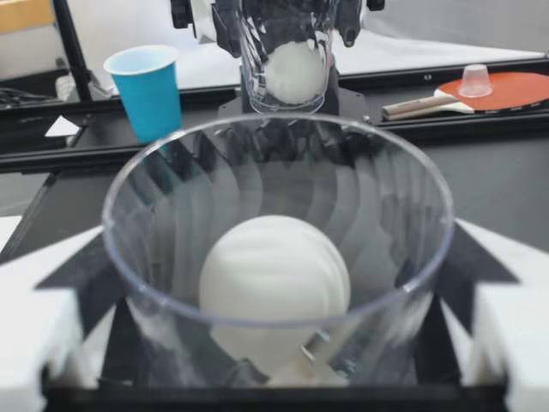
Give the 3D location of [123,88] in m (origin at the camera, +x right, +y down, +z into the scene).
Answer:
(-0.186, -0.157, 0.687)

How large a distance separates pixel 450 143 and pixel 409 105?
9.6cm

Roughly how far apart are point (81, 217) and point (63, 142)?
0.21m

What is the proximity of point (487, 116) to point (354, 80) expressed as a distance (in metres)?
0.23

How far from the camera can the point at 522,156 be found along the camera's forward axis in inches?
24.99

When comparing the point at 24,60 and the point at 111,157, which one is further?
the point at 24,60

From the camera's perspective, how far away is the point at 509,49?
2.892 ft

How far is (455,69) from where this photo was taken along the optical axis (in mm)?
808

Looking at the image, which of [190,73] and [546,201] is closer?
[546,201]

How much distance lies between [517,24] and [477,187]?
0.41 m

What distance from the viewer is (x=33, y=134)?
806 mm

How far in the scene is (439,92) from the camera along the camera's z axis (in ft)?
2.60

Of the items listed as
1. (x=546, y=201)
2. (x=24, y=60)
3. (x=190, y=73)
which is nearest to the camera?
(x=546, y=201)

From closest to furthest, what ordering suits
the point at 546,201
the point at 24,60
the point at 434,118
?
the point at 546,201 → the point at 434,118 → the point at 24,60

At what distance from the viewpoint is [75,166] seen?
2.364 feet

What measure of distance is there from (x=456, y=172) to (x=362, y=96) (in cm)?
20.6

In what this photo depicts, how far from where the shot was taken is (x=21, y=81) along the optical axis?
223.0 cm

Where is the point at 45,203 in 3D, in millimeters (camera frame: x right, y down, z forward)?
(-270, -12, 650)

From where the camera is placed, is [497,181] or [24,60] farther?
[24,60]

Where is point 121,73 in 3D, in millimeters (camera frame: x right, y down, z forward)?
(-185, -172, 669)

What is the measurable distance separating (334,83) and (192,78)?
33.0cm

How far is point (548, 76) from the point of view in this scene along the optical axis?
77.3cm

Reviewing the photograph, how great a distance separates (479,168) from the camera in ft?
2.04
